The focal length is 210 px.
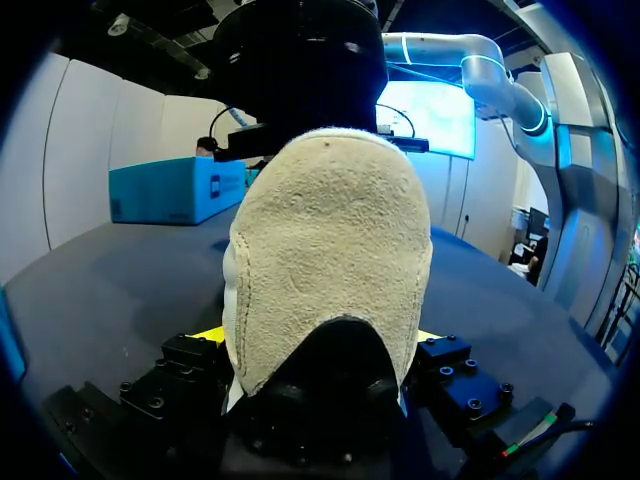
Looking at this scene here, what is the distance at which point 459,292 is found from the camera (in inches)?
8.48

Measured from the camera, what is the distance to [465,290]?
0.718 ft

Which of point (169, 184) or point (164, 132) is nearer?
point (169, 184)

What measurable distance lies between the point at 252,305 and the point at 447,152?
1.769 meters

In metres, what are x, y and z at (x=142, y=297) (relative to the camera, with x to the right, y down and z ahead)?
(-0.169, 0.050, 0.147)

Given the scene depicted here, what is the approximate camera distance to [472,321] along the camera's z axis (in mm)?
160

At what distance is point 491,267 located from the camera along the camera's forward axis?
0.989 ft

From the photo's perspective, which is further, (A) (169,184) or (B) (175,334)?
(A) (169,184)

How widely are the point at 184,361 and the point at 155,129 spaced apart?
265.1cm

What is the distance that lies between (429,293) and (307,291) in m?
0.202

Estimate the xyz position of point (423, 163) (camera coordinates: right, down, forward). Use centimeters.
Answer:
(113.9, -88.1, 195.5)

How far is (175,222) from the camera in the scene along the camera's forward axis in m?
0.374

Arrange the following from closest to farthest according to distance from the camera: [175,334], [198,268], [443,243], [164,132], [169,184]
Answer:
[175,334] < [198,268] < [169,184] < [443,243] < [164,132]

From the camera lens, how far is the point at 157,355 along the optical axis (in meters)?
0.097

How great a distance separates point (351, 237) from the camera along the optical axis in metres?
0.064

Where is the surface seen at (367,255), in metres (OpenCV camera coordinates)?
(0.015, 0.003, 0.065)

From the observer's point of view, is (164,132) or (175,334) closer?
(175,334)

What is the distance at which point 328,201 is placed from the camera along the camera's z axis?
0.211ft

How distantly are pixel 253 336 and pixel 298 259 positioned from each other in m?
0.030

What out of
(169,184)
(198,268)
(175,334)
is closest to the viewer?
(175,334)

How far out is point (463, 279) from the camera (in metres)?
0.249

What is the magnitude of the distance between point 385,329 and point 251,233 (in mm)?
55

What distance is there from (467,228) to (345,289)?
268.4cm
